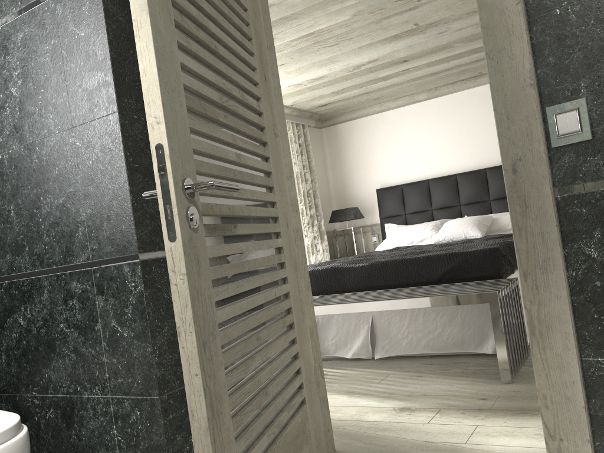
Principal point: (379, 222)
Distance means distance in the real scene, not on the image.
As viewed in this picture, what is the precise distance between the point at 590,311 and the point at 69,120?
82.9 inches

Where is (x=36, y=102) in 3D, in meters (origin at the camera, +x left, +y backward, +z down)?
(1.46, -2.20, -0.51)

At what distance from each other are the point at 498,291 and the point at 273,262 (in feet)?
5.32

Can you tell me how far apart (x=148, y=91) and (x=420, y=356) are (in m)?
3.17

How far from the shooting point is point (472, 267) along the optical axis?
12.6ft

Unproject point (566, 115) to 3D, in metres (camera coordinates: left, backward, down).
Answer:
(-0.58, -1.60, -0.33)

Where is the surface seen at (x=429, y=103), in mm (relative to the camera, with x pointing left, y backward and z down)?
(-678, -6998, -1618)

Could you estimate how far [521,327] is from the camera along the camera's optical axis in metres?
3.55

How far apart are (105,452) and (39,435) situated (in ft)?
1.51

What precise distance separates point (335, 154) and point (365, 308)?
14.8 ft

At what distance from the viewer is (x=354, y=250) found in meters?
7.64

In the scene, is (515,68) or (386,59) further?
(386,59)

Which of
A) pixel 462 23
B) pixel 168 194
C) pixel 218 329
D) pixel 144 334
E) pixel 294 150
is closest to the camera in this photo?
pixel 168 194

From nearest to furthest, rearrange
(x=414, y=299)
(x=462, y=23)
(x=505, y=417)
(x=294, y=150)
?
(x=505, y=417) → (x=414, y=299) → (x=462, y=23) → (x=294, y=150)

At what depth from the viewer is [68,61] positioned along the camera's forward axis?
6.87 ft

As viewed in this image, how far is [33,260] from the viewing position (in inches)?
89.4

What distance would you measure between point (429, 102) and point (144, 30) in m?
5.86

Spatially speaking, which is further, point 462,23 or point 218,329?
point 462,23

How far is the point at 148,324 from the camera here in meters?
1.96

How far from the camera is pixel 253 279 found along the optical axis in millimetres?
1852

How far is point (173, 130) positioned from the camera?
4.71 feet

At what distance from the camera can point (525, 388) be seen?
9.80 ft

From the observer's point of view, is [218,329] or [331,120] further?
[331,120]
